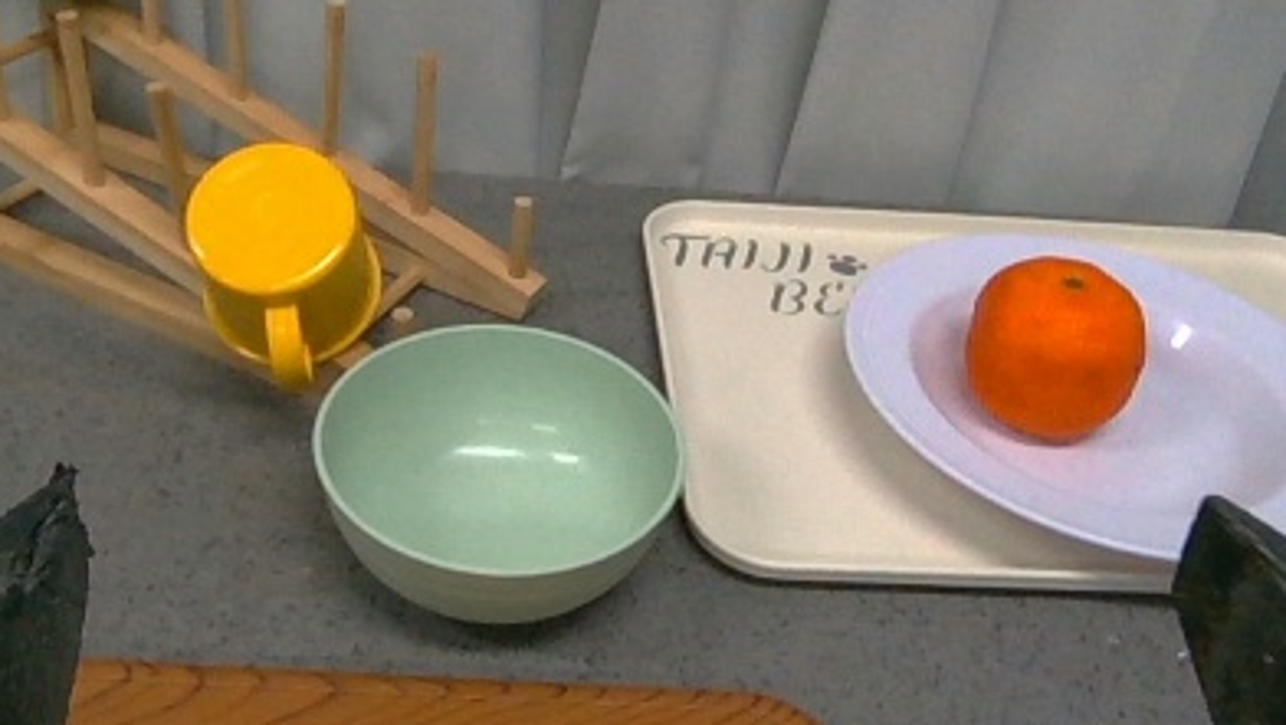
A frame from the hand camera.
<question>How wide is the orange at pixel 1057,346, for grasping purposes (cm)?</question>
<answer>about 6.9 cm</answer>
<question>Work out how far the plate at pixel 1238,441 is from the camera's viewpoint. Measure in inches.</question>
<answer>about 23.3 in</answer>
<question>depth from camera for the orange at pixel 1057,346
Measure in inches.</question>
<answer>about 21.2 in</answer>
